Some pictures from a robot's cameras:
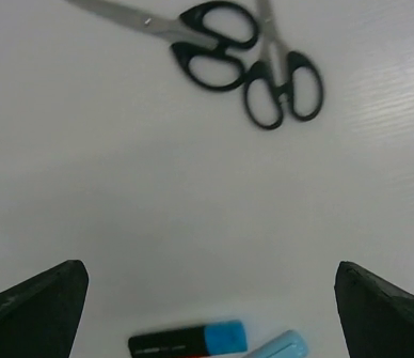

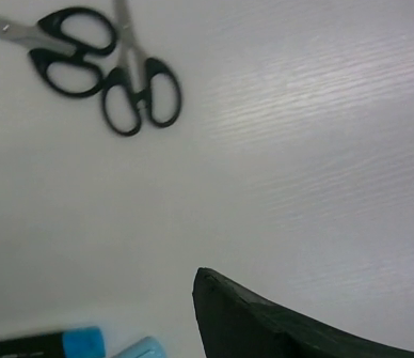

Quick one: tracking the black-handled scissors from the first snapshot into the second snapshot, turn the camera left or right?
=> left
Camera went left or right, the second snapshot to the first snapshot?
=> left
